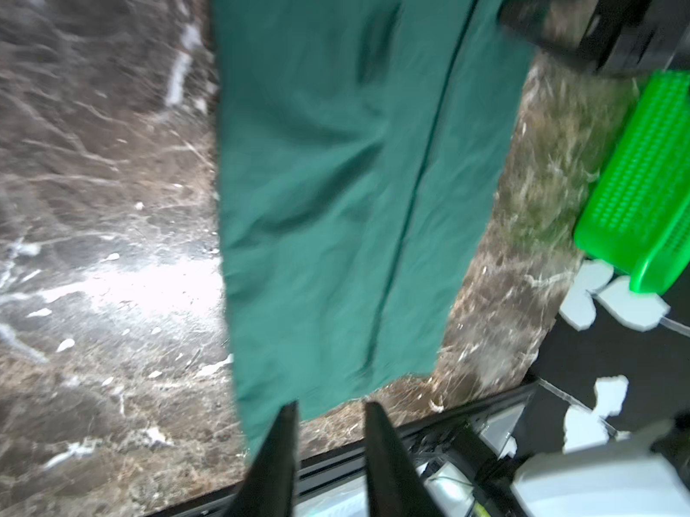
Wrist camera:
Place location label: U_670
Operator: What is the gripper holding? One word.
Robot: Nothing
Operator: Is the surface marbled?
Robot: Yes, it's brown with white veins.
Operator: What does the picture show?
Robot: A green cloth lies on a brown marbled surface, with a bright green perforated basket at the right and dark gripper fingers at the bottom.
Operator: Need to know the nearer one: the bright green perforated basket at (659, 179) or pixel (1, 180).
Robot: pixel (1, 180)
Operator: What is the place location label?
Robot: It's U_670.
